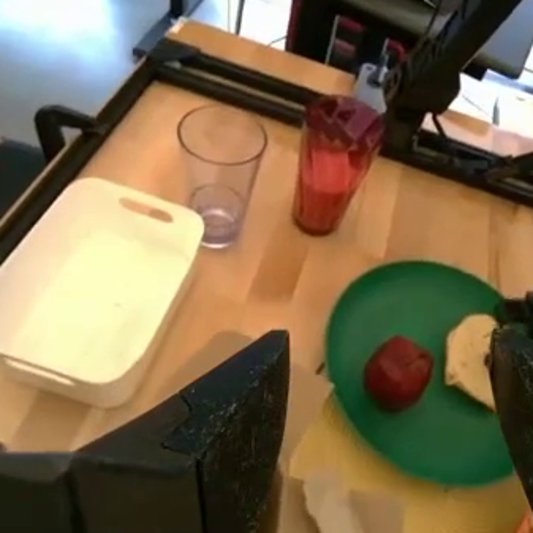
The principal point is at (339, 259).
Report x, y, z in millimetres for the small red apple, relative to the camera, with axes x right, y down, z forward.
56, 96, 471
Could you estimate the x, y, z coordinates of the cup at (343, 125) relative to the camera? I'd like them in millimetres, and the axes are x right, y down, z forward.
4, -142, 541
